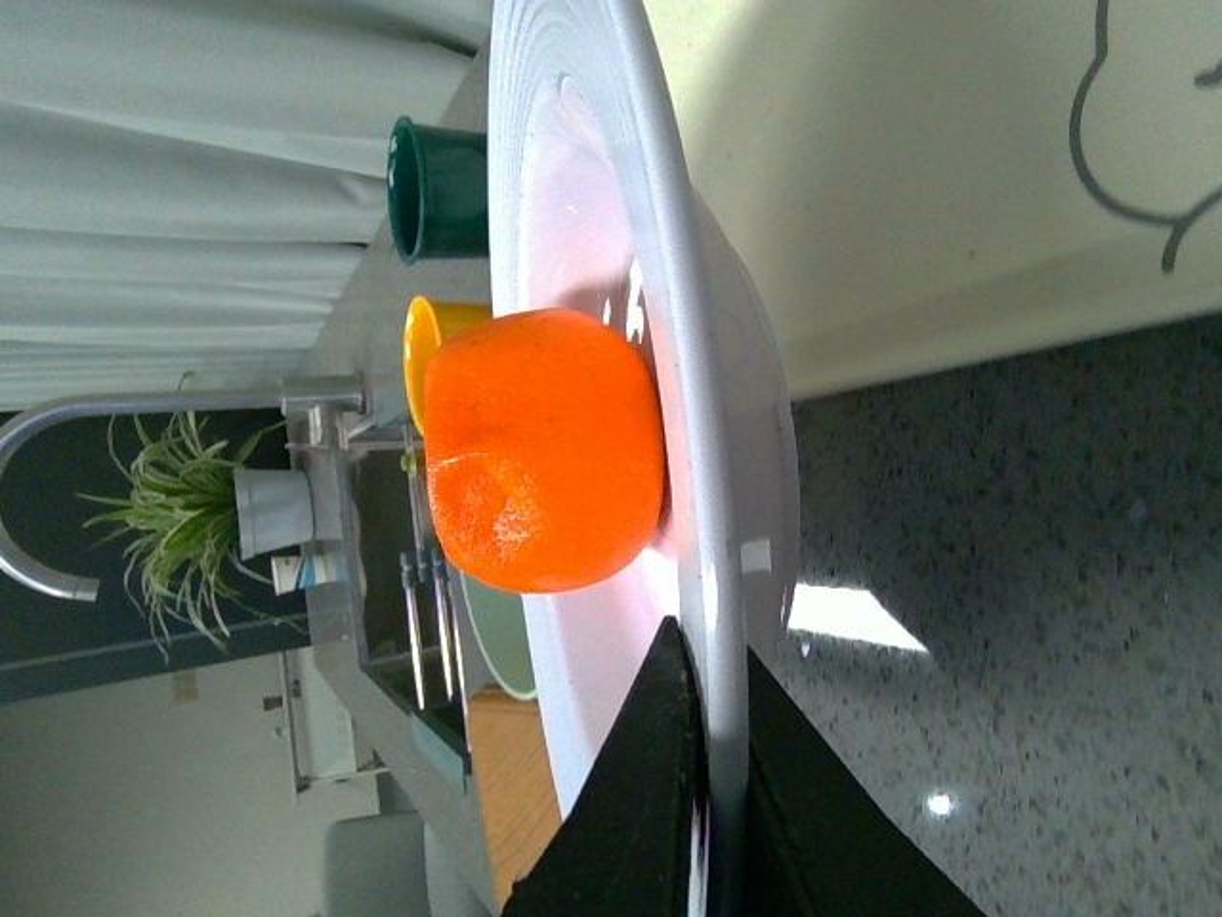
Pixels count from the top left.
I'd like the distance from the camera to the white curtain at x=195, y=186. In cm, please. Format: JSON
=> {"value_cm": 62.3}
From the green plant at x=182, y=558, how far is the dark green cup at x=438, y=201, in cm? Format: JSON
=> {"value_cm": 120.1}
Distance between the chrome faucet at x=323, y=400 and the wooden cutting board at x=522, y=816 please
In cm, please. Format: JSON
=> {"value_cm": 56.9}
